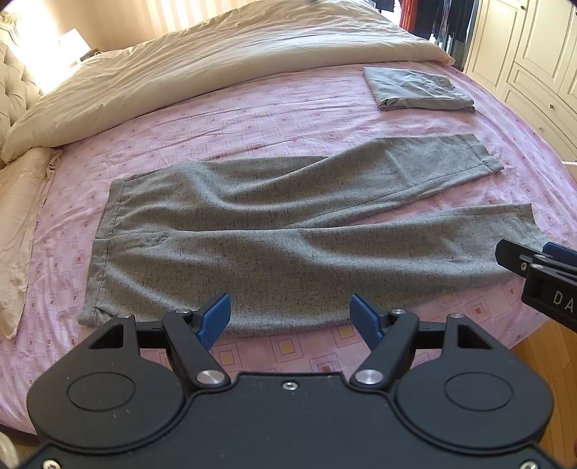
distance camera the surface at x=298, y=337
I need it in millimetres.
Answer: 314
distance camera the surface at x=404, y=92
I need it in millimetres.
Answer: 572
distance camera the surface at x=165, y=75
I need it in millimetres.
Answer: 655
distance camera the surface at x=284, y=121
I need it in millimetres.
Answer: 552
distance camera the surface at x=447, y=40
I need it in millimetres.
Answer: 1524
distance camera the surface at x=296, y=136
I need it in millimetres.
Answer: 518
